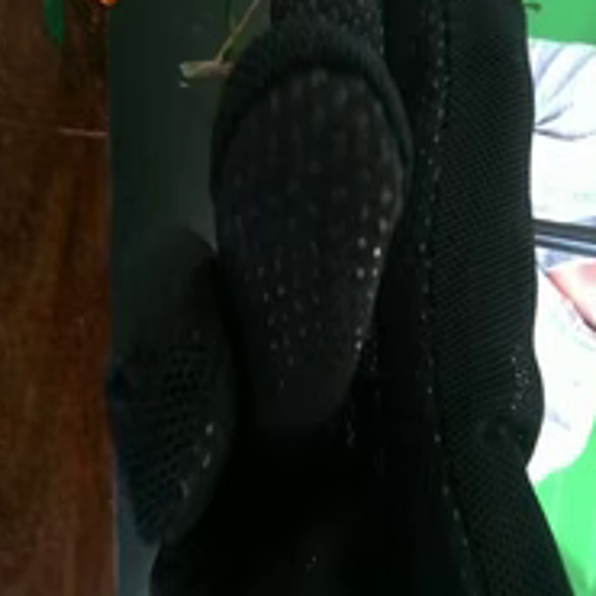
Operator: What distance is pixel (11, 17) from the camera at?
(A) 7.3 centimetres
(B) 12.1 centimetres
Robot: (A) 7.3 centimetres
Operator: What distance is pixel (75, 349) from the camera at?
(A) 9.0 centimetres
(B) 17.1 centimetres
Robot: (A) 9.0 centimetres
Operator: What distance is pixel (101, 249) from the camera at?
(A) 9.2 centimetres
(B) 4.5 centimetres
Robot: (A) 9.2 centimetres
